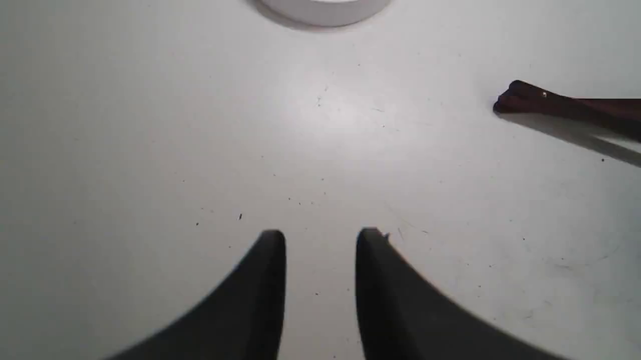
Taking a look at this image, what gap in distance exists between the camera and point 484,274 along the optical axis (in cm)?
32.2

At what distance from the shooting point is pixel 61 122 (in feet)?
1.04

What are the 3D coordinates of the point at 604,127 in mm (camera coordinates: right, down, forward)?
(219, -20, 344)

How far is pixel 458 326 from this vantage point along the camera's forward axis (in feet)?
0.23

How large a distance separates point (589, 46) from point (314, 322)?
1.047ft

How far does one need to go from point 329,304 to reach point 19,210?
21.3 centimetres

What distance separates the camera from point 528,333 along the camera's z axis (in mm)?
314

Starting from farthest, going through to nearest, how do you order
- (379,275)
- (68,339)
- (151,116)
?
(151,116) → (68,339) → (379,275)

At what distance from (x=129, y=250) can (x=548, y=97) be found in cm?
31.3

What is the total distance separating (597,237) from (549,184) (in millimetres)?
51

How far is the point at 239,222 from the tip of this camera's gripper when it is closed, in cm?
19.9

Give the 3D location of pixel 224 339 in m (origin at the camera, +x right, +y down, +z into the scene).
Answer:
(-0.013, 0.027, 0.066)

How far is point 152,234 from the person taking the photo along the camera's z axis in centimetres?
30.3

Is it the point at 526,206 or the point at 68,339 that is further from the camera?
the point at 526,206

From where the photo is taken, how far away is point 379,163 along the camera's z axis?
33.6cm

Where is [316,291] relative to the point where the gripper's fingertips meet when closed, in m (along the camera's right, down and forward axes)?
(-0.001, 0.064, 0.184)

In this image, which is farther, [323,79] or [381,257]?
[323,79]

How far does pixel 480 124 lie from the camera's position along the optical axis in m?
0.35

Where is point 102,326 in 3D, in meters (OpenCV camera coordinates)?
(-0.133, 0.108, 0.285)

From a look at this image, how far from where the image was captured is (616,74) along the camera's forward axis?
37.9 centimetres

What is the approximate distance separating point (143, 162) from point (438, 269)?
0.22m

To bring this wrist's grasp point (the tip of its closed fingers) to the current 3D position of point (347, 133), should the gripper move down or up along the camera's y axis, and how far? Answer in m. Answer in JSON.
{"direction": "up", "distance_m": 0.045}

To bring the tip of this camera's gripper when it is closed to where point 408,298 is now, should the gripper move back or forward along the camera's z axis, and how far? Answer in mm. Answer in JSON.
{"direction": "back", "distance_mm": 40}

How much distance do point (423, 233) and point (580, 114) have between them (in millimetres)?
150

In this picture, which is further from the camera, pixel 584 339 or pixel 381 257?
pixel 584 339

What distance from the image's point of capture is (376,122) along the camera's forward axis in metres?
0.34

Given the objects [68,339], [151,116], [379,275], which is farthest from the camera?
[151,116]
